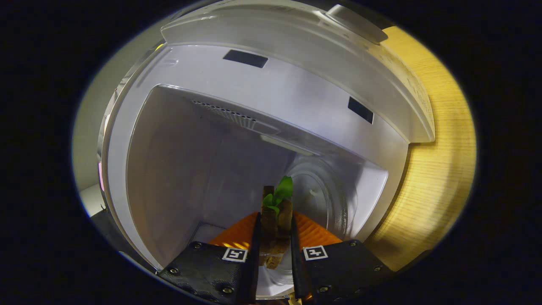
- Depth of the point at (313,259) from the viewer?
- 5.2 cm
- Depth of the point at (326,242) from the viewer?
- 7.2 cm
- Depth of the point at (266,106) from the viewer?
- 6.5 cm
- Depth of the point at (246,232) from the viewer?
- 8.9 cm
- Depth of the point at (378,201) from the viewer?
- 8.1 cm
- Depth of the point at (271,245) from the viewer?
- 9.1 cm
